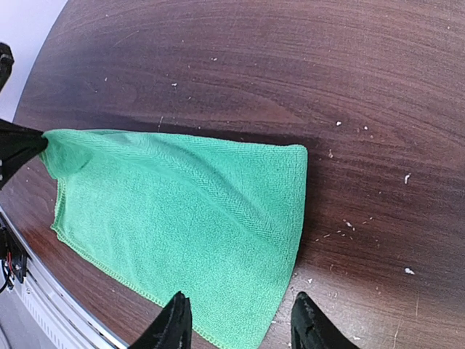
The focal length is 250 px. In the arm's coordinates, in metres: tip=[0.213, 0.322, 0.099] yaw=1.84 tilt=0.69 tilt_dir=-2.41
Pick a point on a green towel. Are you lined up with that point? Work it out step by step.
Green towel: at (197, 216)
Spot straight below the gripper: (279, 268)
Gap right in the image ≈ -0.065 m
Gap up in the image ≈ 0.040 m
Image right, in the arm's axes = (cos(yaw), sin(yaw)) = (cos(1.84), sin(1.84)) = (-0.266, 0.964)
Image up, in the arm's axes = (-sin(yaw), cos(yaw)) = (-0.964, -0.266)
Move = gap right × image right + gap up × image up = -0.065 × (-0.266, 0.964) + 0.040 × (-0.964, -0.266) = (-0.021, -0.073) m
Goal = tip + move = (0.213, 0.322) + (-0.021, -0.073) = (0.192, 0.249) m
Length of the move = √((-0.021)² + (-0.073)²) = 0.076 m
Lined up (within 0.02 m)? 0.076 ≥ 0.02, so no
